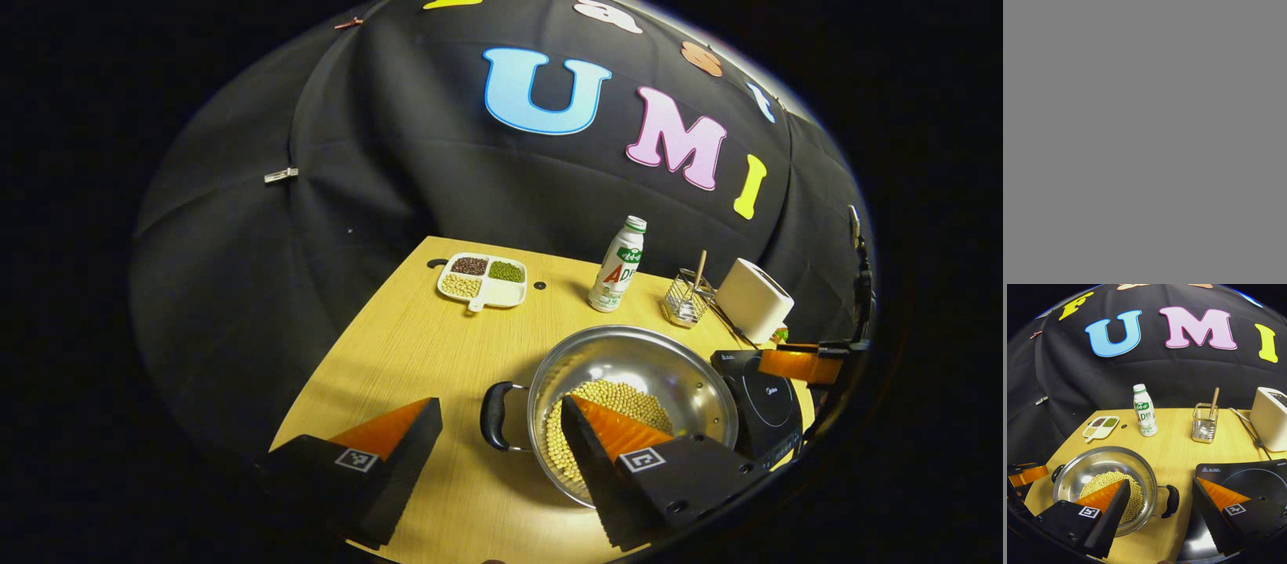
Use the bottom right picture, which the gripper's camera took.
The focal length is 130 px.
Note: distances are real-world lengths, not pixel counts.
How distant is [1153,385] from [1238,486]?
65.0 cm

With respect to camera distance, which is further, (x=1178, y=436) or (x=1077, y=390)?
(x=1077, y=390)

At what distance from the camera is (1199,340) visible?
44.0 centimetres

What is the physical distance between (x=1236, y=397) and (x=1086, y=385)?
0.920m

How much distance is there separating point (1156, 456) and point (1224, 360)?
2.052ft

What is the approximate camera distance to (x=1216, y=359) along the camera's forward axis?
0.481 metres

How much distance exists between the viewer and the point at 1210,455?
0.327 m

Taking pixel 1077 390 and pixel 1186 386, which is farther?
pixel 1077 390

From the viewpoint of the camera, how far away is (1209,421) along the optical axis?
1.090ft

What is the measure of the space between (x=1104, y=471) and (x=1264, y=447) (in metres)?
0.516

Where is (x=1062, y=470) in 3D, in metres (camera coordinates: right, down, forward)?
(-0.239, 0.143, 0.262)

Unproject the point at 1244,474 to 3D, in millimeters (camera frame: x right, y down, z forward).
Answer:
(213, 128, 190)

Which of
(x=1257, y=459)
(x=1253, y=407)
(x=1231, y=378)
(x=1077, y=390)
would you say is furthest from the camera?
(x=1077, y=390)

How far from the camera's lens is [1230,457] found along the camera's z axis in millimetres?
299

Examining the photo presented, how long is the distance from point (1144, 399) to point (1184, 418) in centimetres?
22.9

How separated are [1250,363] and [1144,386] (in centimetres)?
62.6

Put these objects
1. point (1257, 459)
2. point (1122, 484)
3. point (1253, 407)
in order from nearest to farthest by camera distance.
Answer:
1. point (1122, 484)
2. point (1257, 459)
3. point (1253, 407)

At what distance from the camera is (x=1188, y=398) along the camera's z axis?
2.194 ft

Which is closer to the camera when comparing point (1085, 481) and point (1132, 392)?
point (1085, 481)

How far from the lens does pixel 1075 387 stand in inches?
27.56

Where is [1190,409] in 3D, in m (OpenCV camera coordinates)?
(0.211, -0.082, 0.571)

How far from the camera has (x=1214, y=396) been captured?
378 millimetres

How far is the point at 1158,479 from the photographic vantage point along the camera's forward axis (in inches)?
11.85
